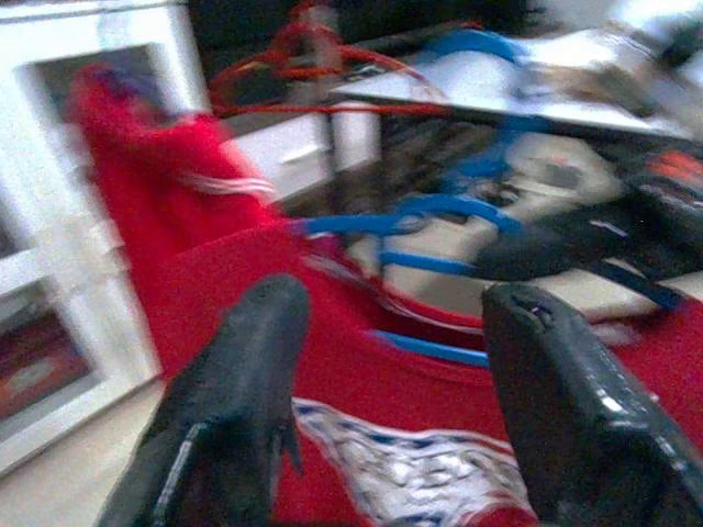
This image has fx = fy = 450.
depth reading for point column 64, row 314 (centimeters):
97.2
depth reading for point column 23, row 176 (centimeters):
81.0
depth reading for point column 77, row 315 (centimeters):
98.9
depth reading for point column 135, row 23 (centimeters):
84.2
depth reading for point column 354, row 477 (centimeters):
28.9
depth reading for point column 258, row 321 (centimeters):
7.7
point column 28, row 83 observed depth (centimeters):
76.7
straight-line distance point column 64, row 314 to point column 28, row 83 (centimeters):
47.3
